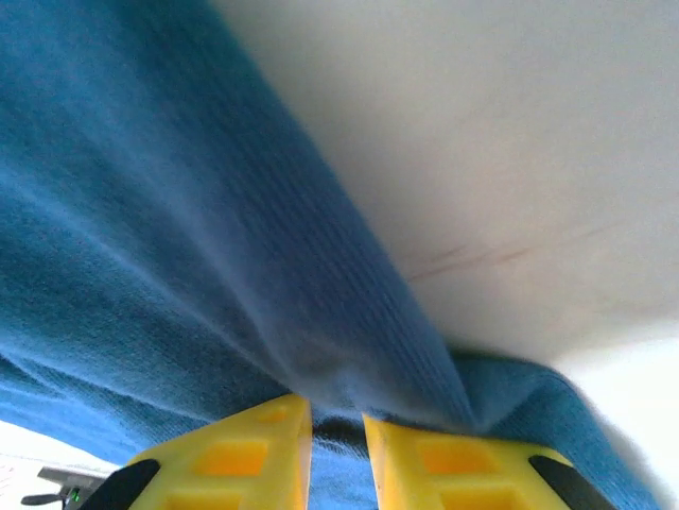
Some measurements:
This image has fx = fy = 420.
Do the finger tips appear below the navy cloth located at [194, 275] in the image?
Yes.

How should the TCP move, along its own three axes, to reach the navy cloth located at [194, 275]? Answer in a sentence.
I'd say 2.7 cm left, 3.6 cm up and 0.1 cm back.

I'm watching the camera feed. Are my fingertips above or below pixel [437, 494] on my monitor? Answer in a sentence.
The fingertips appear above pixel [437, 494] in the camera image.

